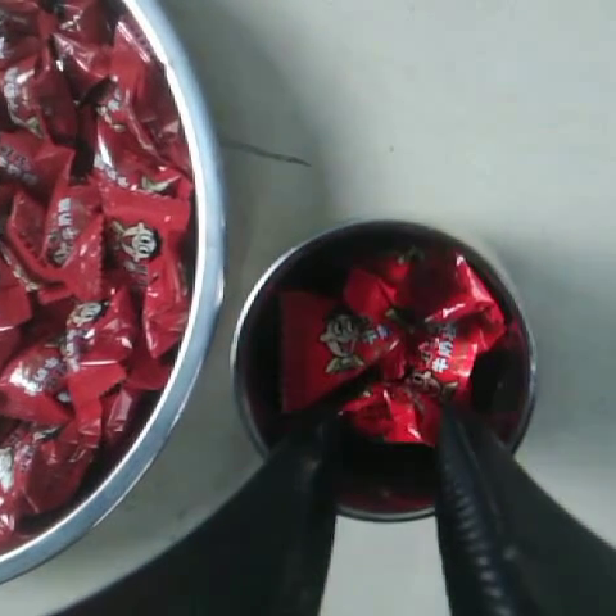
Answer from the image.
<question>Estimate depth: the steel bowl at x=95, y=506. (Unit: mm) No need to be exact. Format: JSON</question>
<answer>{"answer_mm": 185}</answer>
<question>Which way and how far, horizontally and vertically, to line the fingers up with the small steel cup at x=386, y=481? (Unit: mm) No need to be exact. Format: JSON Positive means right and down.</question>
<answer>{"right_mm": 0, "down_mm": 23}</answer>
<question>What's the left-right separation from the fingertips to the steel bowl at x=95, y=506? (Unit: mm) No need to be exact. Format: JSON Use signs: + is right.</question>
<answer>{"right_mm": -85}</answer>
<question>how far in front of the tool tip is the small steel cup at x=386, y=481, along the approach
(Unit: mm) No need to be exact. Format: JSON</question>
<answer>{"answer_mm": 20}</answer>
